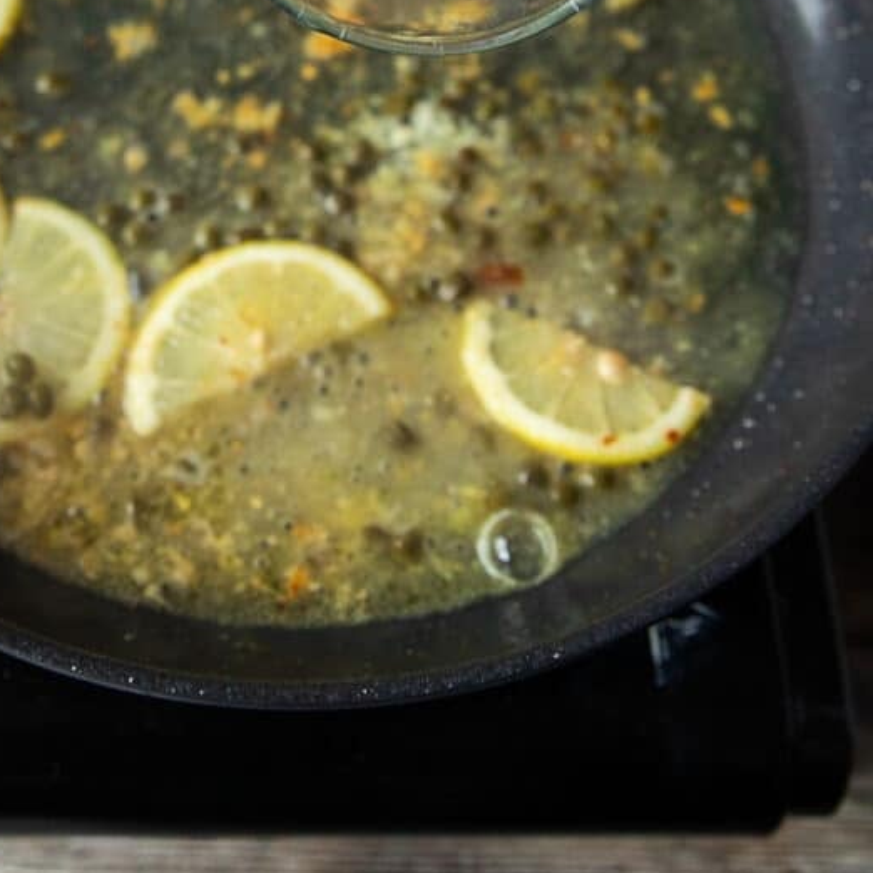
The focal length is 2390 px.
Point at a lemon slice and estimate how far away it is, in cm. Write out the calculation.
Position in the image: (241, 323)
Endpoints: (127, 380), (355, 266)
Size in pixels = sqrt((355 - 127)^2 + (380 - 266)^2) = 255 px
True size: about 5.3 cm
Depth = focal length * true size / size in pixels = 2390 * 5.3 / 255 = 49.7 cm
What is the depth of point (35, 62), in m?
0.534
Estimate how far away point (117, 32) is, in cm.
53.7
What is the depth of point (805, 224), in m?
0.513
